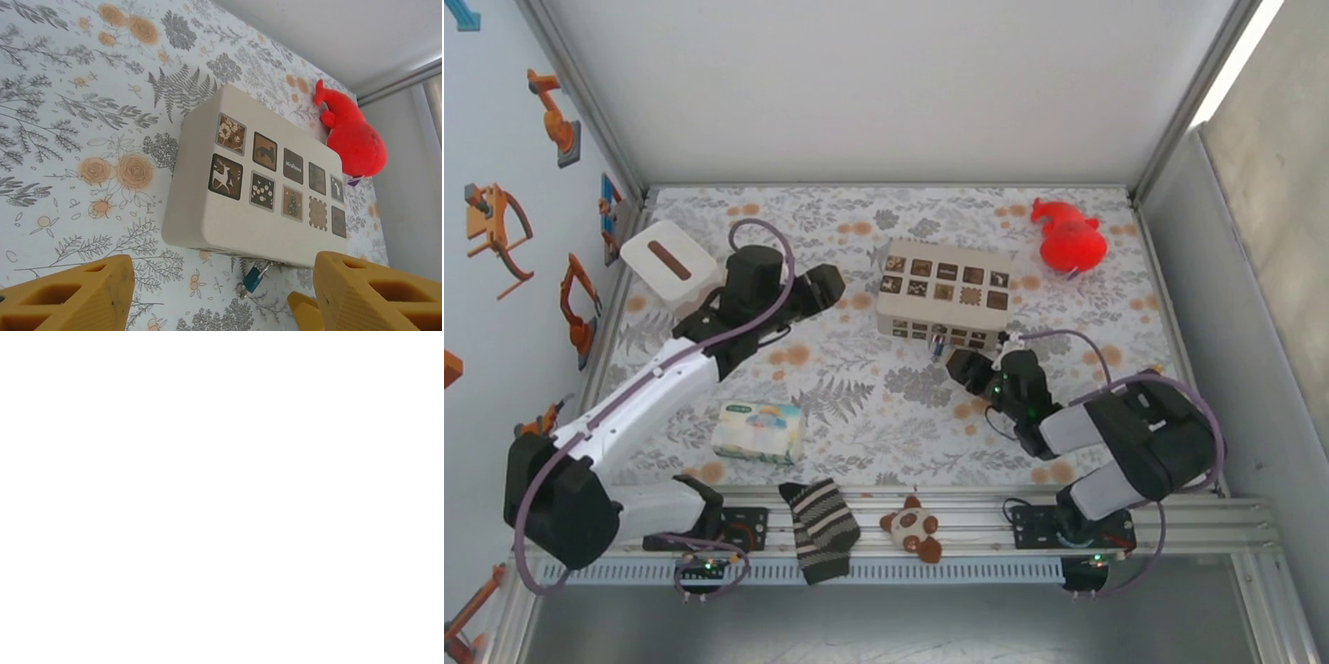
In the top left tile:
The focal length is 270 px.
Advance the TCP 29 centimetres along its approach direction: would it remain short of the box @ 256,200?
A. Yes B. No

B

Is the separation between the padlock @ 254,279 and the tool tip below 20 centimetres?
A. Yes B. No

B

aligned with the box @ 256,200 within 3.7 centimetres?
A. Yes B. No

B

